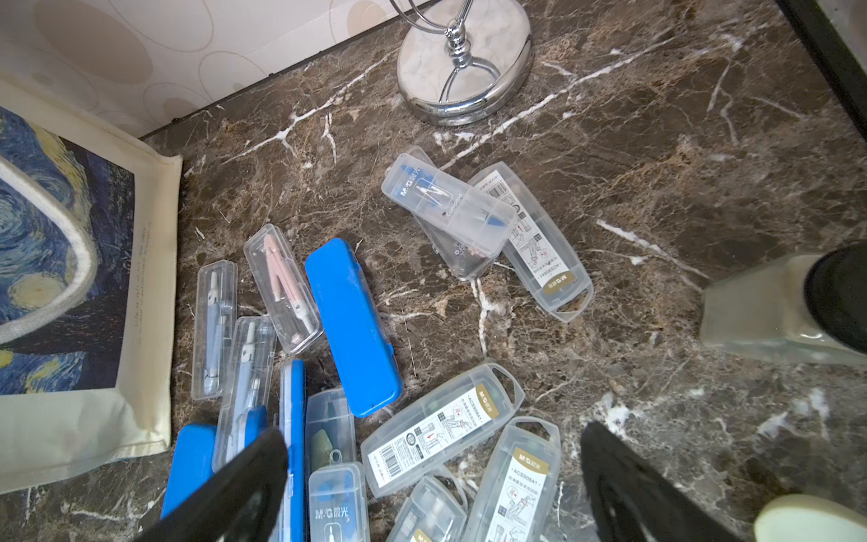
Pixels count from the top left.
What depth does the camera see the jar at?
A: 11 inches
B: 5 inches
Answer: B: 5 inches
Operator check: the jar left or right of TCP?
A: right
B: left
Answer: A: right
How much approach distance remains between the fingertips and the translucent labelled case @ <218, 275>?
A: 15 inches
B: 10 inches
C: 6 inches
D: 4 inches
Answer: B: 10 inches
does the gripper need to shift right to line up with the translucent labelled case @ <218, 275>
A: Yes
B: No
Answer: B: No
